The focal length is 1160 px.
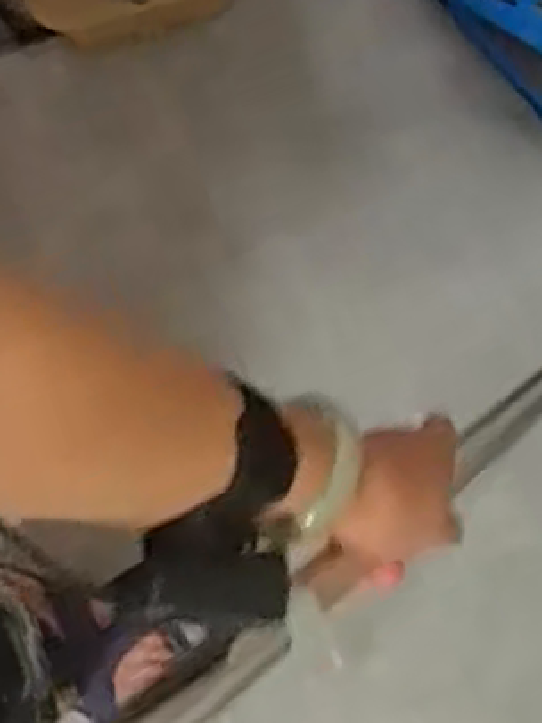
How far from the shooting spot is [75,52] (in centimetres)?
129.3

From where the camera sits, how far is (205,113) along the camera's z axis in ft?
4.187

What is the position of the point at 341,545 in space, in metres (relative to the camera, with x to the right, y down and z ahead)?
(0.034, 0.086, 0.563)

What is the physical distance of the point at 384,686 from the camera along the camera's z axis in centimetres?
112.4

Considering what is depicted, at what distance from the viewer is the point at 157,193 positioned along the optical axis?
4.248ft

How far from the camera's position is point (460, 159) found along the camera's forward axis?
123.8 cm

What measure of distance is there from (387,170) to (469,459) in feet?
2.148

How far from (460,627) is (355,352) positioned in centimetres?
29.4

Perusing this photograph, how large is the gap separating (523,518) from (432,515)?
24.25 inches

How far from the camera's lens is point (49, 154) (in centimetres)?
130.8

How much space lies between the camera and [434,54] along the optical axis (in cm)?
123.2

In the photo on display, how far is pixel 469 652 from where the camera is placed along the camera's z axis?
1.156 metres

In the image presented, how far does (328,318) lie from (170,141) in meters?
0.267

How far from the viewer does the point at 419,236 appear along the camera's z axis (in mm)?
1245

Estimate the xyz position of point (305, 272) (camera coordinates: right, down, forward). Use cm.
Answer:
(3.8, -9.8, 126.9)

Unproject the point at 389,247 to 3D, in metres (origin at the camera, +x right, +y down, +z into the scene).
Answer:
(0.129, -0.124, 1.251)
